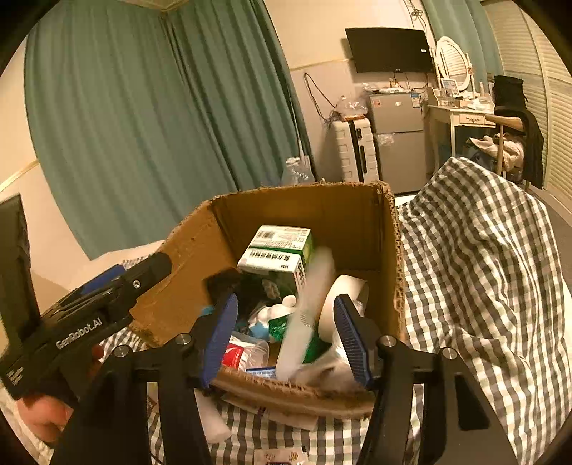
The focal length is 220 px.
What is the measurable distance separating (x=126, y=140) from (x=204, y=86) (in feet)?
3.51

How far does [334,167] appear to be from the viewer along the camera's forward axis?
1934mm

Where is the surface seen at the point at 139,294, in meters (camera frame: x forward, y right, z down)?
(0.114, -0.092, 0.034)

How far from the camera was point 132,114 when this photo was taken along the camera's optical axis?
994 millimetres

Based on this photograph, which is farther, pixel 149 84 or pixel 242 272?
pixel 149 84

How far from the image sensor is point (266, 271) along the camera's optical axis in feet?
0.87

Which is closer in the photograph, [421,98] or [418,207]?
[418,207]

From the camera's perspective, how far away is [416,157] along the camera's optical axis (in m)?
1.38

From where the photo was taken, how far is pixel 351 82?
1.44 meters

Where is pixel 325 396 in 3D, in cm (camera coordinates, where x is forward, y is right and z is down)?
(9.3, 2.1, 8.2)

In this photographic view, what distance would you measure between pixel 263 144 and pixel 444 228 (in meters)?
1.95

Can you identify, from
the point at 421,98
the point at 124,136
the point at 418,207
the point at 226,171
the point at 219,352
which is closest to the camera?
the point at 219,352

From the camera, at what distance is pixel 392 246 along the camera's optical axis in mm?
169

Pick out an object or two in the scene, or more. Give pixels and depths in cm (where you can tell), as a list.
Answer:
- checked cloth [483,268]
- open cardboard box [193,243]: 30.9 cm
- tape roll [330,307]
- blurred white comb [307,315]: 23.2 cm

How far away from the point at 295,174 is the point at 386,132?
0.74m

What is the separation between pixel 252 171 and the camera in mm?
2126

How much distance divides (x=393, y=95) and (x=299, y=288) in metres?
1.58

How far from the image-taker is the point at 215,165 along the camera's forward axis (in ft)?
6.65
